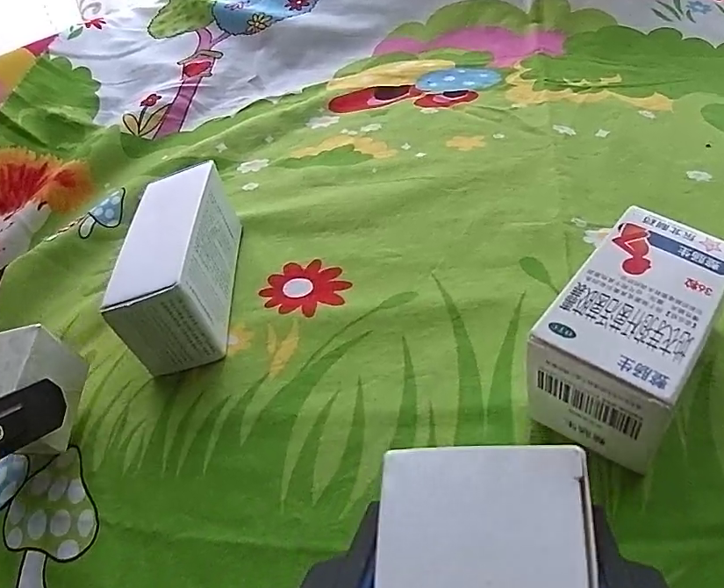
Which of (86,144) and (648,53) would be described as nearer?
(648,53)

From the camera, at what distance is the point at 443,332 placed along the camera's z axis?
0.189 metres

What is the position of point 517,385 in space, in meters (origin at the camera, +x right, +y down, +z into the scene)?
(0.049, 0.029, 0.165)

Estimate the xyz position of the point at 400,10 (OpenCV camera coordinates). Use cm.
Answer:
(2.0, -24.4, 41.8)

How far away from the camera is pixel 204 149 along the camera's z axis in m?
0.332

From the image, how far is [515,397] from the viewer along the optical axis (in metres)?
0.163

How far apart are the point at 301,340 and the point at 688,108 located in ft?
0.865

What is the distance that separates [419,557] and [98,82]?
481 millimetres

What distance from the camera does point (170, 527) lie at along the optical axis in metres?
0.160

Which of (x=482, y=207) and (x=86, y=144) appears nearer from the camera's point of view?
(x=482, y=207)

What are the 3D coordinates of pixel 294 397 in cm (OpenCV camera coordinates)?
(-2.4, 3.5, 18.5)

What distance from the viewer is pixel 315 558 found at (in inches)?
5.60

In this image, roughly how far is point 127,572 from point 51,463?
7.2 centimetres

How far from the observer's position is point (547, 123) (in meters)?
0.278

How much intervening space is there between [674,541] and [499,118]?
243 millimetres

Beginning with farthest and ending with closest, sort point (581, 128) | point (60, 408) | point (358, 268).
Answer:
point (581, 128)
point (358, 268)
point (60, 408)

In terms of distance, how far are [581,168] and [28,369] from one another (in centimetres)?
25.5

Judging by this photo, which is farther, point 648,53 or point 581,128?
point 648,53

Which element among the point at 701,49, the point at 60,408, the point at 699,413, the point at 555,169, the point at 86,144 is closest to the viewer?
the point at 699,413

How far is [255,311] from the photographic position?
0.220 m

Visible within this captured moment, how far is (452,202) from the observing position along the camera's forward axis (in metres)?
0.242

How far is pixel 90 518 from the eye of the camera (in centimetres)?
17.0

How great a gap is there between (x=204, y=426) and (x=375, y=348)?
0.224 feet
